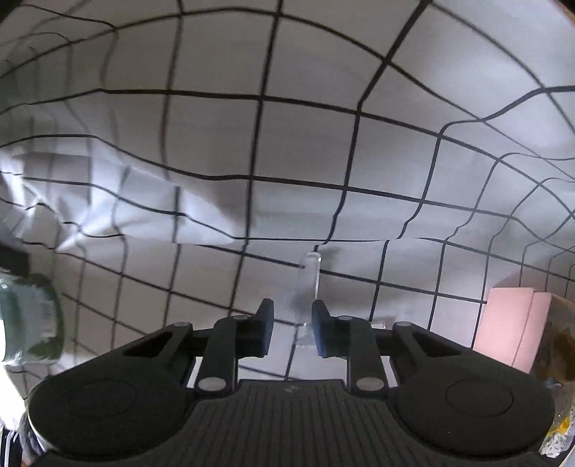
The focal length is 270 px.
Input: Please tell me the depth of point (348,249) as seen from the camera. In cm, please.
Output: Approximately 14.8 cm.
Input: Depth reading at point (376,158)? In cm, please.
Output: Roughly 10.3 cm from the viewpoint.
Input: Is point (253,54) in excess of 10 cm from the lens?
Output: No
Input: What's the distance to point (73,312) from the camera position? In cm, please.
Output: 14.9 cm or so.
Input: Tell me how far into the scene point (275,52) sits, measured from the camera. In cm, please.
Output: About 7.3 cm from the camera.
